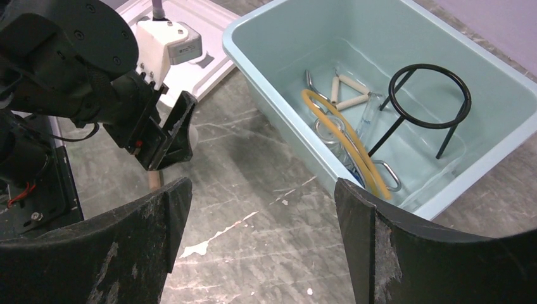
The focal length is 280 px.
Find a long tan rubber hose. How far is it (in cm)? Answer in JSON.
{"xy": [373, 180], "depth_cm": 31.8}
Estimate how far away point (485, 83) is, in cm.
28.9
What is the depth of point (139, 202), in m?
0.105
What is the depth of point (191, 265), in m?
0.348
